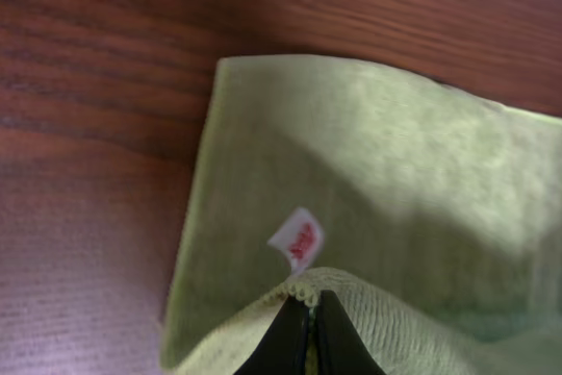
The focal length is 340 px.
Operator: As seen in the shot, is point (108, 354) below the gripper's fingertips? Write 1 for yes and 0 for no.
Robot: 1
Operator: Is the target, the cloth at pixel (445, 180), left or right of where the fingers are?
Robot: Right
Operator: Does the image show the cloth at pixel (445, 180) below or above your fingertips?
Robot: Above
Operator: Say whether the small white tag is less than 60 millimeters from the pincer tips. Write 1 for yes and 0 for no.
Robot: 0
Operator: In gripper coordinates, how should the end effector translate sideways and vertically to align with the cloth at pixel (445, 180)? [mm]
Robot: Right: 91 millimeters, down: 22 millimeters
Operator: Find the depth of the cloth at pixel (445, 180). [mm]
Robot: 224 millimeters
